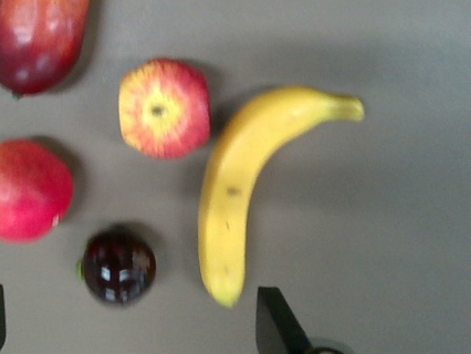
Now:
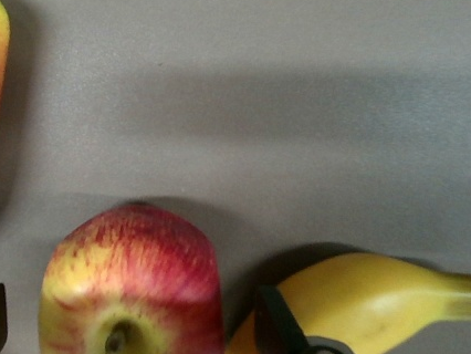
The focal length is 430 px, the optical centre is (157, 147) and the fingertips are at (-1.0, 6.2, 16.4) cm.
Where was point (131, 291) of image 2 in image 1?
[164, 85]
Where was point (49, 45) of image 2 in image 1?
out of view
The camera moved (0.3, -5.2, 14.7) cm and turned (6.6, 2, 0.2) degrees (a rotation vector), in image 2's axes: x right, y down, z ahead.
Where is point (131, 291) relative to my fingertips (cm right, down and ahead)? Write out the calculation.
Same point in image 1: (164, 85)
Lens distortion: small
Without the rotation = (164, 85) rotated by (-6.6, -2, -0.2) degrees = (149, 135)
Parallax in y = 135 - 291 = -156 px
Pixels from centre = 135 - 147 = -12 px
Depth = (focal length * move down - pixels from centre * move ahead) / parallax = (430 * (-5.2) - (-12) * 14.7) / (-156) = (-2236 - (-176.4)) / (-156) = -2059.6 / (-156) = 13.2 cm
Right of the camera = (x - centre x) * depth / focal length = (131 - 157) * 13.2 / 430 = -0.8 cm
Down from the camera = (y - centre y) * depth / focal length = (291 - 147) * 13.2 / 430 = 4.4 cm
Offset = (right, down, depth) - fingertips = (-0.8, 4.4, 13.2) - (-1.0, 6.2, 16.4) = (0.2, -1.8, -3.2) cm
Between the fingers? no
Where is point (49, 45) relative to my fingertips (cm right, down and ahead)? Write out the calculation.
Same point in image 1: out of view, so can't triangulate
Estimated depth ≈ 18.8 cm
Right of the camera = (x - centre x) * depth / focal length = (49 - 157) * 18.8 / 430 = -4.7 cm
Down from the camera = (y - centre y) * depth / focal length = (45 - 147) * 18.8 / 430 = -4.5 cm
Offset = (right, down, depth) - fingertips = (-4.7, -4.5, 18.8) - (-1.0, 6.2, 16.4) = (-3.7, -10.7, 2.4) cm
Between the fingers? no
